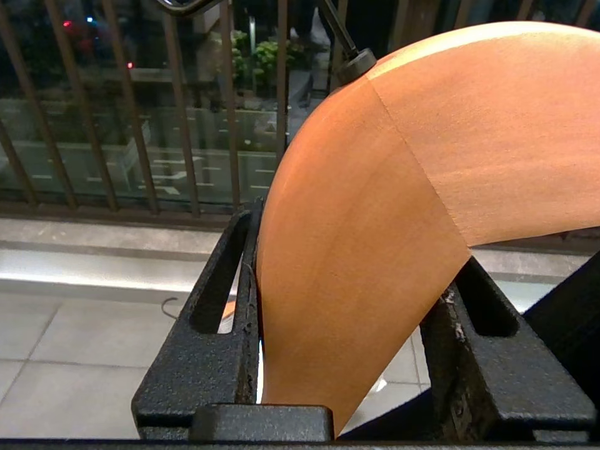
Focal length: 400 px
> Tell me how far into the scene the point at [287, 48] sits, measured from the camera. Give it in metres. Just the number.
0.927
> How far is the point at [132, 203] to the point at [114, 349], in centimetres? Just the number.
45.5
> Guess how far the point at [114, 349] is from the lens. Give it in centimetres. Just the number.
124.8
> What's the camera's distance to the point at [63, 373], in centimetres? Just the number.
118.5
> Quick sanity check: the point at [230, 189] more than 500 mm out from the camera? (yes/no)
yes
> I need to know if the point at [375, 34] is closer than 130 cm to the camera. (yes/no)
yes
